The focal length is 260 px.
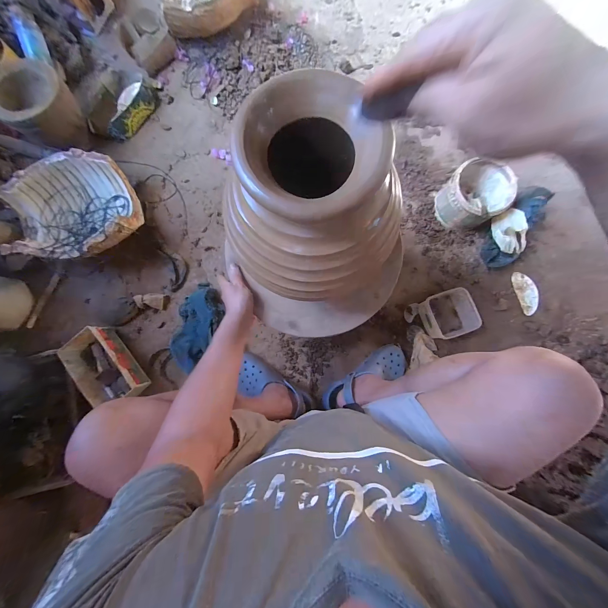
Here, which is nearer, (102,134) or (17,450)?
(17,450)

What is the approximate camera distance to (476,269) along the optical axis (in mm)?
850

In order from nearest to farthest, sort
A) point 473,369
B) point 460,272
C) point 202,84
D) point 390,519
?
point 390,519
point 473,369
point 460,272
point 202,84

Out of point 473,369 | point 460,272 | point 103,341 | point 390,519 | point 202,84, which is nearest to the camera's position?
point 390,519

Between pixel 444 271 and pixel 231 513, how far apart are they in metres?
0.896

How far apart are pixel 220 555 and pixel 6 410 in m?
0.996

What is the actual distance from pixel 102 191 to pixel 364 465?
1082 mm

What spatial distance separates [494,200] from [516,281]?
0.274 metres

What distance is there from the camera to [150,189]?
0.901m

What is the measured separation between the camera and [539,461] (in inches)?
13.45

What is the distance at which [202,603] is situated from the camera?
0.536 feet

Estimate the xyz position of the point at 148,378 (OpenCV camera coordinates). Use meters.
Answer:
(-0.487, 0.232, 0.805)

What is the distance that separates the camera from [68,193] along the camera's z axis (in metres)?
0.832

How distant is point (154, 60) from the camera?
956mm

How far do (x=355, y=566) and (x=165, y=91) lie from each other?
137.2 centimetres

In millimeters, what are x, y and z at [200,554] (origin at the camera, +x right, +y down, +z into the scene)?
(-77, 185, 190)

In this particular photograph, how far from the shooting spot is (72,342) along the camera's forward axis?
753mm

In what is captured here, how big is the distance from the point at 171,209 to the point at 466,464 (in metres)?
1.035

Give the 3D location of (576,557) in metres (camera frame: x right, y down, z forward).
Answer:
(0.168, 0.157, 0.159)

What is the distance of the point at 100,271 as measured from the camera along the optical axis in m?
0.875

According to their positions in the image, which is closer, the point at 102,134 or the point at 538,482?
the point at 538,482

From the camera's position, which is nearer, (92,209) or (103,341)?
(103,341)

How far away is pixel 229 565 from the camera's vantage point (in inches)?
7.16
